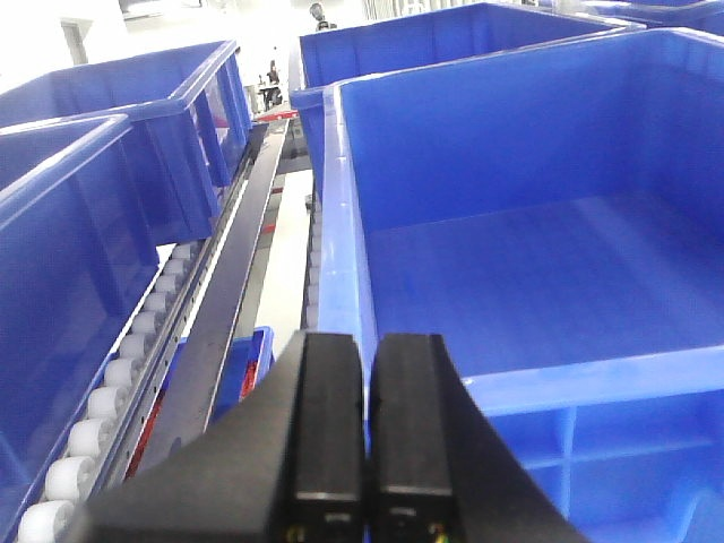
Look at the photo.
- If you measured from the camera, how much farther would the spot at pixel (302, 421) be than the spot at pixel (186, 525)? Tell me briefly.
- 3.1 cm, approximately.
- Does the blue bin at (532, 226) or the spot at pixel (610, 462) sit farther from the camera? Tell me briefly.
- The blue bin at (532, 226) is deeper.
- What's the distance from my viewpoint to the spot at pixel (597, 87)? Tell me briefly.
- Its depth is about 52.6 cm.
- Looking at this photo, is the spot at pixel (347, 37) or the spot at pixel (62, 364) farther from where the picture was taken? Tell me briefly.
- Looks like the spot at pixel (347, 37).
